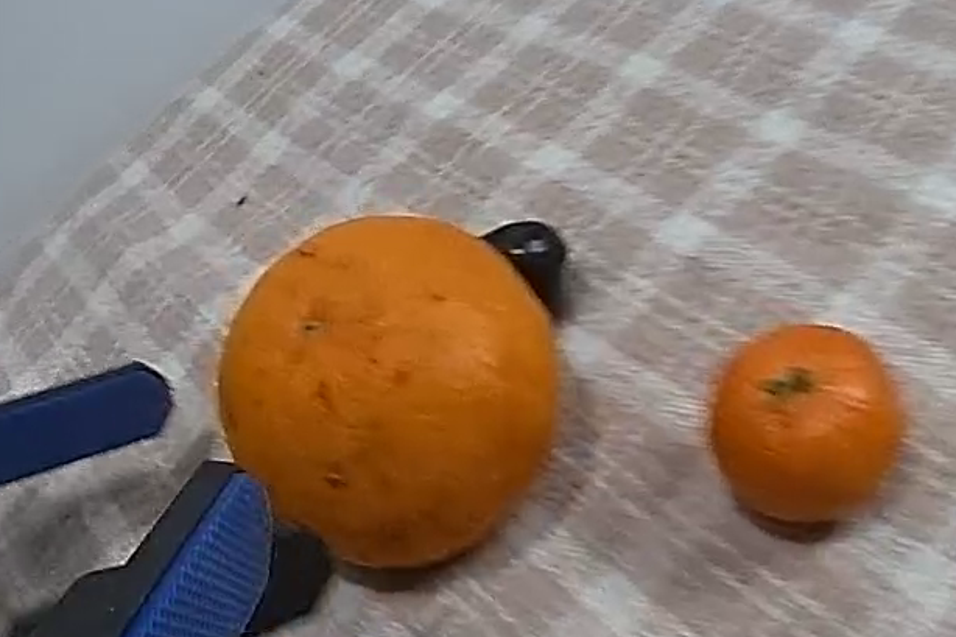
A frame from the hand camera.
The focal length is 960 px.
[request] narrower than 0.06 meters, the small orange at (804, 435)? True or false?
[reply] True.
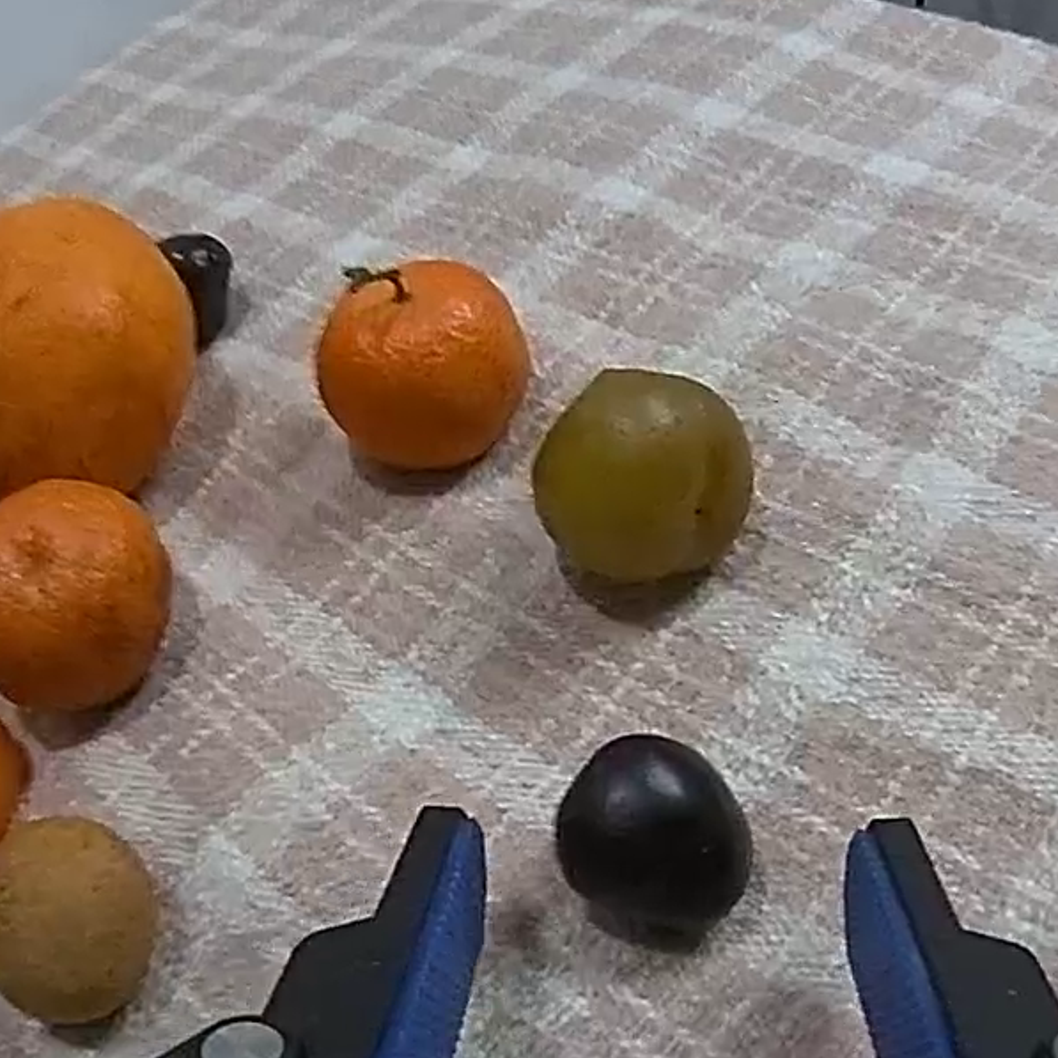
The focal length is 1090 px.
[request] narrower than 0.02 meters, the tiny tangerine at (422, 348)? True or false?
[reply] False.
